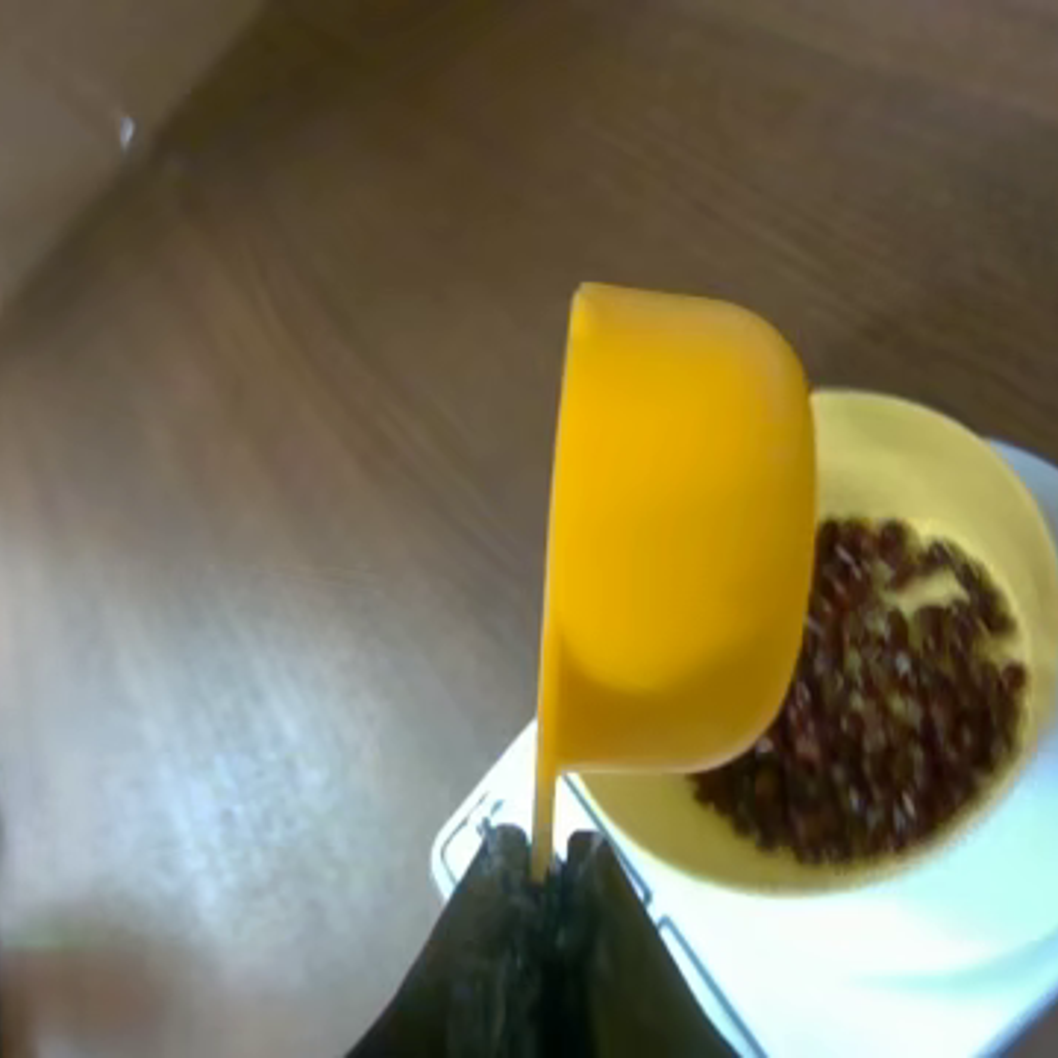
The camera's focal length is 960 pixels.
Toward the white scale @ (915, 965), how far does the yellow scoop @ (680, 518) need to go in each camera direction: left/right, up/down, forward/back? Measure in cm. A rough figure will do. right 7; down 10; forward 11
So if the yellow scoop @ (680, 518) were to go to where the pale yellow bowl @ (909, 468) is, what's that move in the camera's left/right, up/down and forward/back? Measure in cm. A rough figure will do. right 7; up 1; forward 13
